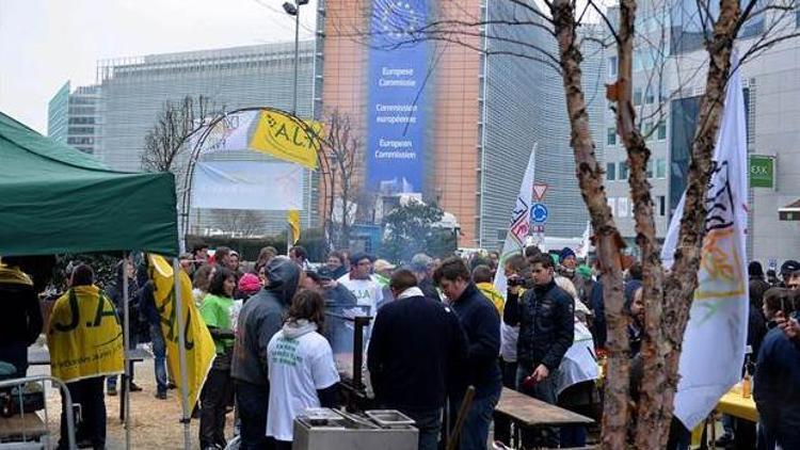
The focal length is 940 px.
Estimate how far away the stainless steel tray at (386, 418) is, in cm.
541.8
